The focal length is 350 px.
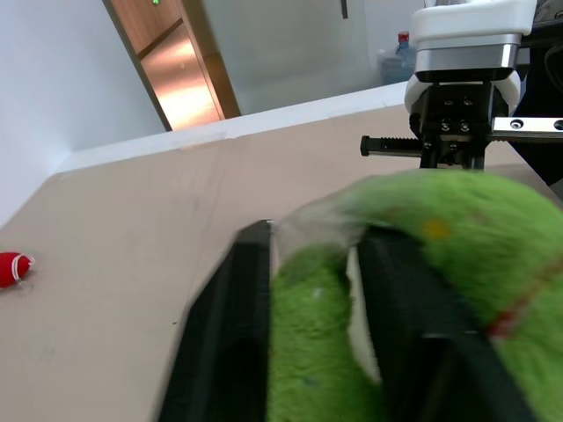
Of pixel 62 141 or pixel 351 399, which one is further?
pixel 62 141

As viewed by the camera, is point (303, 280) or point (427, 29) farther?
point (427, 29)

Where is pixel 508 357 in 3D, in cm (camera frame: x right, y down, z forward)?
(4.0, 2.6, 6.1)

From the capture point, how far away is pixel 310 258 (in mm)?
91

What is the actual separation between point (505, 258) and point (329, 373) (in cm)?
4.4

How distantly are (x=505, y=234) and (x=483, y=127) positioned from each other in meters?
0.141

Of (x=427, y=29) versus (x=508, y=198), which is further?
(x=427, y=29)

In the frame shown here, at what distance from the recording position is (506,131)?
0.191 metres

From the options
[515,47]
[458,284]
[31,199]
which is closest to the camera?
[458,284]

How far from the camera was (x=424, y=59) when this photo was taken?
6.57 inches

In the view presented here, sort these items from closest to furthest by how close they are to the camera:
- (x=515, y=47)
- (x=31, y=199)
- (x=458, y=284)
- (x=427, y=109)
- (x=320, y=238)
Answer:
1. (x=458, y=284)
2. (x=320, y=238)
3. (x=515, y=47)
4. (x=427, y=109)
5. (x=31, y=199)

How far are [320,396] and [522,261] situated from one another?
0.050 m

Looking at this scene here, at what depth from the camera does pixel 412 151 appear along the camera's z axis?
0.230 metres

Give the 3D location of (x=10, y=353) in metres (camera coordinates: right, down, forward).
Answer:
(-0.280, 0.148, 0.349)

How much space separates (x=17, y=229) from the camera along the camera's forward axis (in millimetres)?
550

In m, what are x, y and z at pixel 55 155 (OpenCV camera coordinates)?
(-0.476, -0.113, 0.718)

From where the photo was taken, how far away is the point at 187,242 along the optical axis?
16.88 inches

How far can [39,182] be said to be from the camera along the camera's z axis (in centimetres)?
66.5

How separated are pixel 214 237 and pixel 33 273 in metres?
0.245

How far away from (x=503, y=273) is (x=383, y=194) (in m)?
0.030

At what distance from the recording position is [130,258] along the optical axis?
42.8cm

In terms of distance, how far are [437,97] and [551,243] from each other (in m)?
0.143

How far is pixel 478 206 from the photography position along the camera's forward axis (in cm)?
7.2
